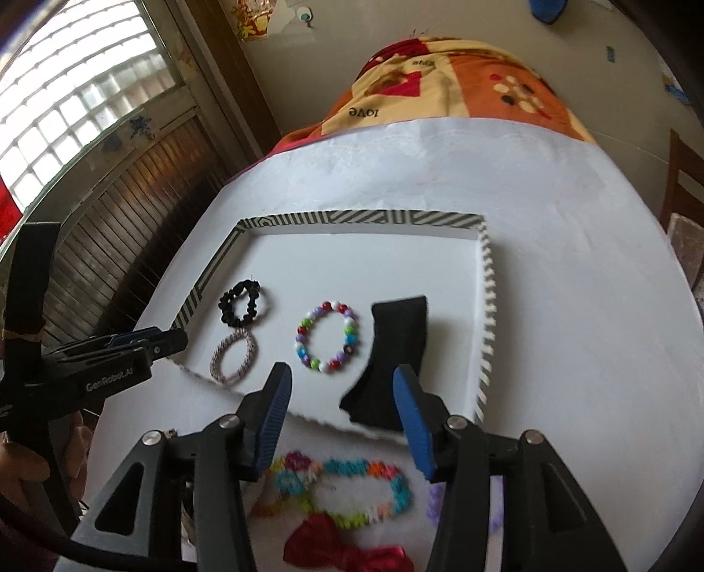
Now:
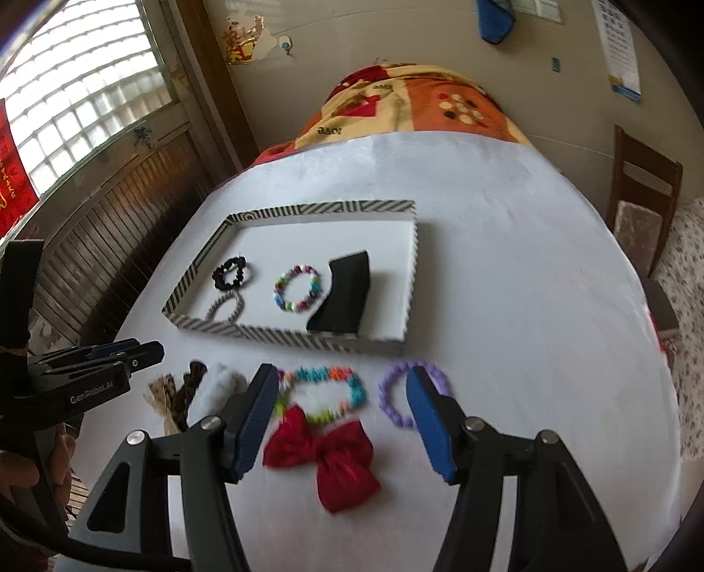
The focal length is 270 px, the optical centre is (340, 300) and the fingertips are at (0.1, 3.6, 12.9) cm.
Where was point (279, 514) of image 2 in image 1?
out of view
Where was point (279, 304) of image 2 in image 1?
[303, 360]
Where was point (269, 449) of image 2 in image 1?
[289, 547]
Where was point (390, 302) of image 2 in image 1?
[452, 368]
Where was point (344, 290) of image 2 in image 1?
[394, 356]
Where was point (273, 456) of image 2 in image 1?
[294, 555]
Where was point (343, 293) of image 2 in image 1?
[392, 359]
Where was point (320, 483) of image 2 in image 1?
out of view
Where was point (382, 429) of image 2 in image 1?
[426, 540]
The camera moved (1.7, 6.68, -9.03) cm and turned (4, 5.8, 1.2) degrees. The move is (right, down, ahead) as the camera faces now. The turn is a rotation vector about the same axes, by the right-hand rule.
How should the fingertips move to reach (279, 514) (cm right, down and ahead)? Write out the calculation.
In image 1: out of view, so can't triangulate
Depth ≈ 17.8 cm
Right of the camera ≈ -5.3 cm
Down from the camera ≈ 18.8 cm
From the fingertips = (right, down, depth) − fingertips = (-5.3, 18.8, 17.8) − (0.1, 3.6, 12.9) = (-5.4, 15.2, 4.9) cm
Between the fingers? no
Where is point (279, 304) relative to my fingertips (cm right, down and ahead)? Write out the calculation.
In image 1: (303, 360)
Lens distortion: small
With the camera's turn undone = (303, 360) rotated by (-4, -5.8, -1.2) degrees = (275, 383)
Shift in y = 383 − 304 = 79 px
Pixels from centre = 383 − 300 = 83 px
Depth = (focal length × move down − pixels from centre × move ahead) ÷ shift = (270 × 6.68 − 83 × (-9.03)) ÷ 79 = (1803.6 − (-749.49)) ÷ 79 = 2553.09 ÷ 79 = 32.3 cm
Right of the camera = (x − centre x) × depth ÷ focal length = (279 − 340) × 32.3 ÷ 270 = -7.3 cm
Down from the camera = (y − centre y) × depth ÷ focal length = (304 − 300) × 32.3 ÷ 270 = 0.5 cm
From the fingertips = (right, down, depth) − fingertips = (-7.3, 0.5, 32.3) − (0.1, 3.6, 12.9) = (-7.4, -3.1, 19.4) cm
Between the fingers? no
